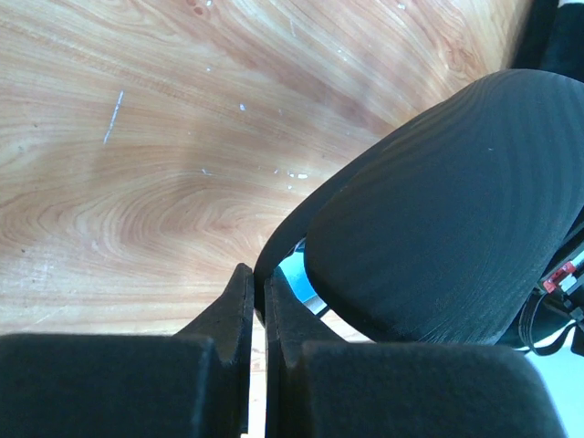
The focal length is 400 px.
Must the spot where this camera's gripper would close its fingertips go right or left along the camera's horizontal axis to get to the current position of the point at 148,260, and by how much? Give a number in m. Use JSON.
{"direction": "left", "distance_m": 0.059}

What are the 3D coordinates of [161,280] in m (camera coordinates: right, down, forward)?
(-0.067, 0.032, 0.197)

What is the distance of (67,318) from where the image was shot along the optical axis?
16.3cm

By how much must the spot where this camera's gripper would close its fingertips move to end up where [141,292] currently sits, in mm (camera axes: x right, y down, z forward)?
(-63, 16, 41)

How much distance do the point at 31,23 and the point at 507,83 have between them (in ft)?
0.593

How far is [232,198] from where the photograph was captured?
0.219 metres

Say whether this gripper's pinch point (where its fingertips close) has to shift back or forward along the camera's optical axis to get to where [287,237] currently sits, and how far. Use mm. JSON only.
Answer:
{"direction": "back", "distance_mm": 22}

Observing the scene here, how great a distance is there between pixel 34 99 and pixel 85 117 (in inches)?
0.73

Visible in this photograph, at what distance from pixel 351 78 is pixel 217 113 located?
0.118 metres

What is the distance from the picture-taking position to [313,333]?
0.277 feet

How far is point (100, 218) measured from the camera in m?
0.164

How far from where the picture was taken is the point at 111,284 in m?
0.176

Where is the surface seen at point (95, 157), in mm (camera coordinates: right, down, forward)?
(-81, -25, 156)

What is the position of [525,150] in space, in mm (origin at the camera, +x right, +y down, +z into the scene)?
(79, -23, 140)

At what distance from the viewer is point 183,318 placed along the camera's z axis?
0.705ft

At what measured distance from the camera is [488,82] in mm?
166

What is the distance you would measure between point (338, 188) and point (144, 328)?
131 mm

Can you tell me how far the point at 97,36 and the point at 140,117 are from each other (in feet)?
0.112

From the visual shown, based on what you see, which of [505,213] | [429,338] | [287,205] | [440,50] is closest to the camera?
[429,338]

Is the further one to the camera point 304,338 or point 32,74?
point 32,74

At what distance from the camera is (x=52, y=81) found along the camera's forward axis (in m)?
0.137

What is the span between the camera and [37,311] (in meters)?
0.153

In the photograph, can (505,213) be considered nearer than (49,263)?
Yes

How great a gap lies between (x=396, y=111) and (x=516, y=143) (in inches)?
7.93

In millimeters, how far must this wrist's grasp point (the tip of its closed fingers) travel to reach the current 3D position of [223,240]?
79

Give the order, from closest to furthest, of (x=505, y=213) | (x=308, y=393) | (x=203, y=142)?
(x=308, y=393)
(x=505, y=213)
(x=203, y=142)

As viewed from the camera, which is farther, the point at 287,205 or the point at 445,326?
the point at 287,205
